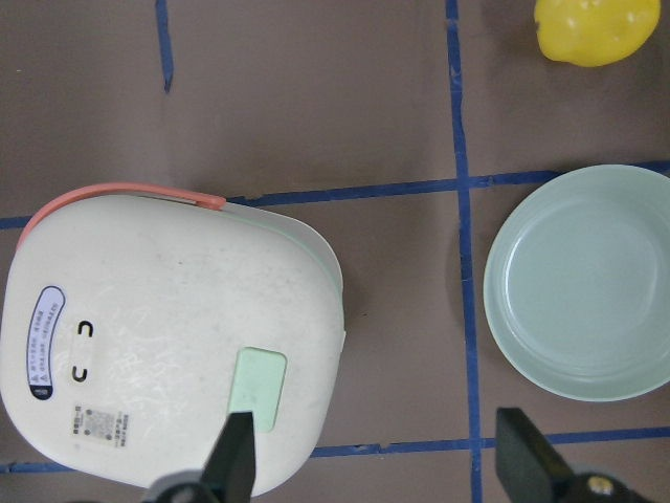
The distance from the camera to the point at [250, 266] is 250 mm.
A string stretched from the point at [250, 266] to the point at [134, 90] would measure 262 mm.
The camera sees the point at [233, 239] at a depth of 253 mm.
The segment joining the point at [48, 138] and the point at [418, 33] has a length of 335 mm.
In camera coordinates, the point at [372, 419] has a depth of 449 mm.
